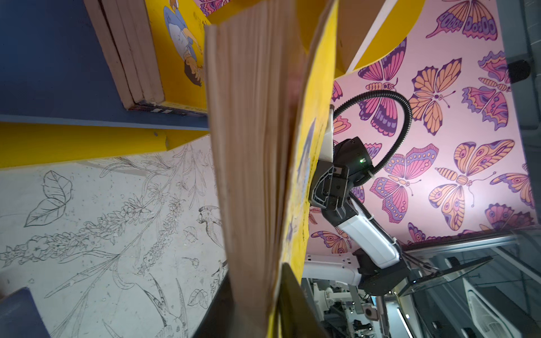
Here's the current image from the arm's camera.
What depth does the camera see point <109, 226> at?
About 28.7 cm
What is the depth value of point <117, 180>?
About 31.7 cm
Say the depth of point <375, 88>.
About 67.4 cm
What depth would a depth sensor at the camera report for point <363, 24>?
About 19.8 cm
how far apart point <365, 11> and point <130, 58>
About 23.5 cm
